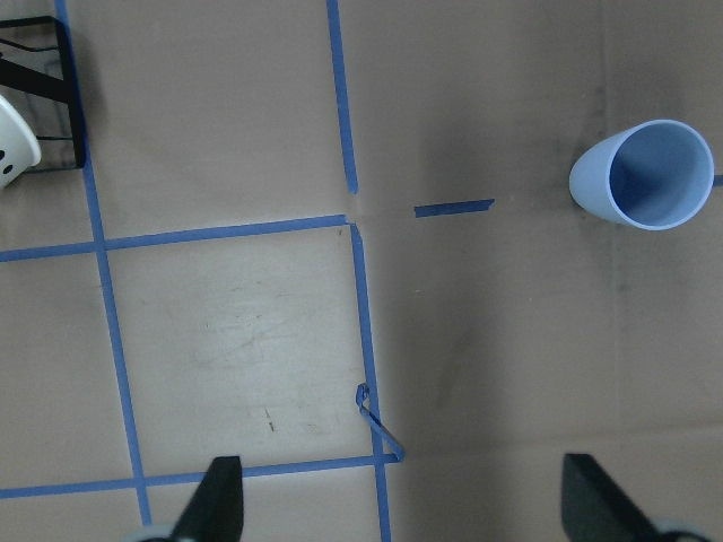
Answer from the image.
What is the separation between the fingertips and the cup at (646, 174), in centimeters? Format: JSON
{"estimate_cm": 39.0}
